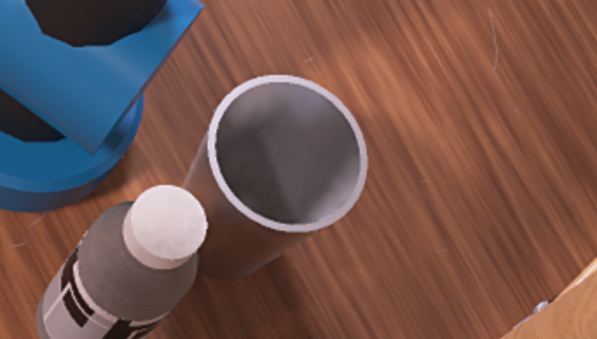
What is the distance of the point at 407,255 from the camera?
3.466ft

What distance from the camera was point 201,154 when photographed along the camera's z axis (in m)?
0.95

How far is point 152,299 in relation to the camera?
35.38 inches

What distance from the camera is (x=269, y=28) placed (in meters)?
1.07

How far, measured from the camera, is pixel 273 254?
0.98m

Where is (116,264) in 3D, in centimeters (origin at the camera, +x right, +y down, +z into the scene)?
(-7.1, 3.7, 89.0)

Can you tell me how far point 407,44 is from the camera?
109.5 cm

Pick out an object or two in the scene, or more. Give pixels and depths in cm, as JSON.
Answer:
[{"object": "cup", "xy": [273, 172], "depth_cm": 101.6}, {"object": "bottle", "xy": [121, 280], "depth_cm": 89.2}]

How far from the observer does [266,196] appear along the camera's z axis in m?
1.03

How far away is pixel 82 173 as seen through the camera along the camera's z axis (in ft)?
3.22
